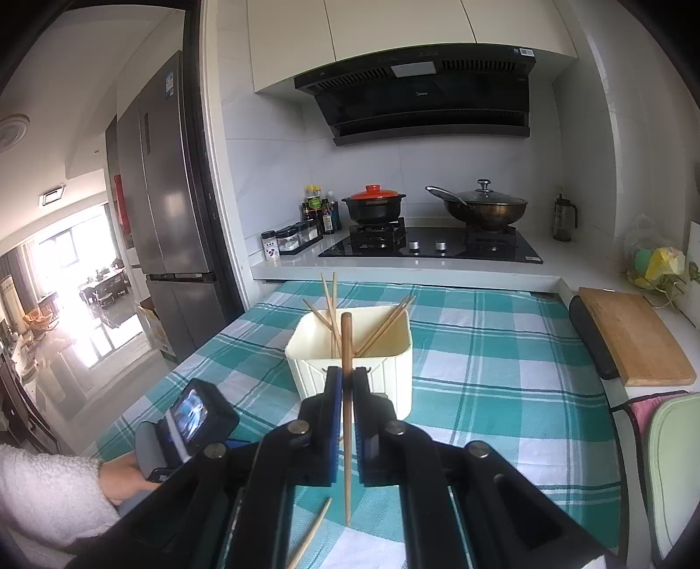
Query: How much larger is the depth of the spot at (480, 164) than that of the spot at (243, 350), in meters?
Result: roughly 0.394 metres
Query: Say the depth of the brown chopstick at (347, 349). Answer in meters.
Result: roughly 0.136 metres
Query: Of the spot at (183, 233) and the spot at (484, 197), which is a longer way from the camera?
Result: the spot at (183, 233)
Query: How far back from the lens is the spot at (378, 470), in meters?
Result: roughly 0.064 metres
